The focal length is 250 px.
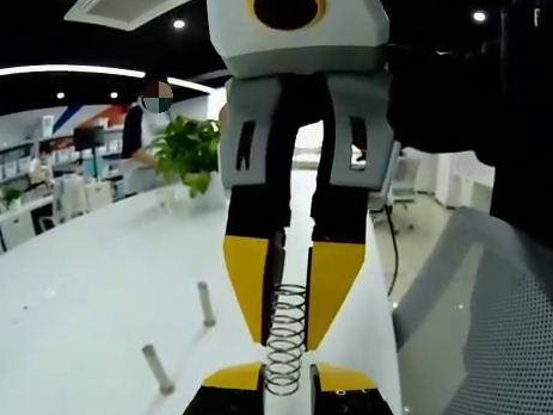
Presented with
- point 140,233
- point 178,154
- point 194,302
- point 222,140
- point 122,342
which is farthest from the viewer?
point 178,154

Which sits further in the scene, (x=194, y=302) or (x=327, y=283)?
(x=194, y=302)

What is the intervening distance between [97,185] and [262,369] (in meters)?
3.410

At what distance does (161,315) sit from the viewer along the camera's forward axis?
294mm

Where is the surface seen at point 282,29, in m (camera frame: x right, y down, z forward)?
(0.001, -0.075, 0.086)

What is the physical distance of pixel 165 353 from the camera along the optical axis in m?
0.227

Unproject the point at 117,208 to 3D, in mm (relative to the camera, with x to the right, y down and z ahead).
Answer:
(-745, -24, 1021)

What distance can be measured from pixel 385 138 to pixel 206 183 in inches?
29.04

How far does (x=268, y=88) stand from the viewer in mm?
119

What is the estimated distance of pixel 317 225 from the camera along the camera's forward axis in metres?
0.100

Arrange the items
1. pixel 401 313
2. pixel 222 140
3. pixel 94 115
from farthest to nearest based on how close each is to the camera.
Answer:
pixel 94 115 > pixel 401 313 > pixel 222 140

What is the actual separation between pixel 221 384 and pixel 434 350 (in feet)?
0.813

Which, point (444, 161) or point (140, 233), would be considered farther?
point (444, 161)

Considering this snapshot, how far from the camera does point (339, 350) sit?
0.232 m

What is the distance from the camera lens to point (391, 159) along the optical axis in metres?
0.098

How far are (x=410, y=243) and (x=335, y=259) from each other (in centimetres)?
287.9

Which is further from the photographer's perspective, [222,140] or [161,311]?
[161,311]

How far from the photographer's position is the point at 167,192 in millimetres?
817

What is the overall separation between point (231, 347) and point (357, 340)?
0.467 ft

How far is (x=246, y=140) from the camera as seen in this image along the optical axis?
0.386 feet

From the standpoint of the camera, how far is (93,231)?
690 millimetres

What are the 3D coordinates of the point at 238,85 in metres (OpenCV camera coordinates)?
(-0.021, -0.067, 0.124)

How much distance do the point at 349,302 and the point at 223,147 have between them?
0.284m
